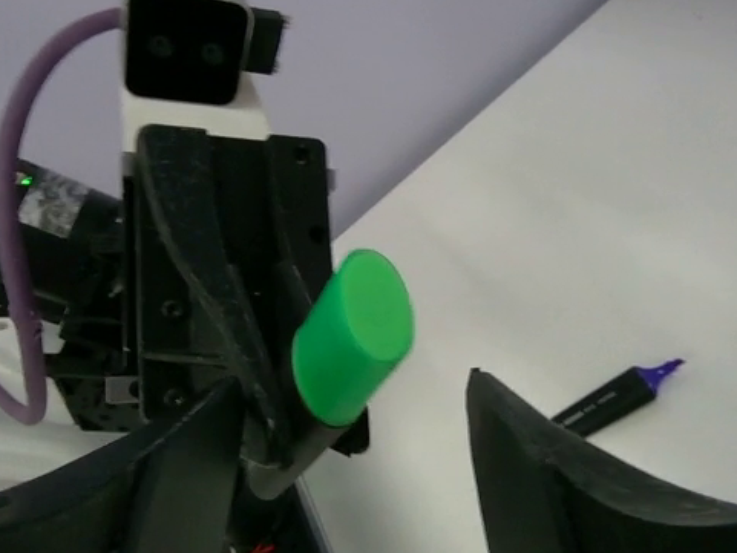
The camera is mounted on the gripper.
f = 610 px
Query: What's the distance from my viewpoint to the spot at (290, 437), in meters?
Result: 0.145
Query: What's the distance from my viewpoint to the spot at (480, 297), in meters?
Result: 0.523
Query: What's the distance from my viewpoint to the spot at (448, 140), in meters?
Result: 0.735
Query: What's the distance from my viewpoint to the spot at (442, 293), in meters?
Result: 0.551
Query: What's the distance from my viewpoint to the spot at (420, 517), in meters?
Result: 0.428
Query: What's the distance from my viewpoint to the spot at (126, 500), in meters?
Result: 0.077
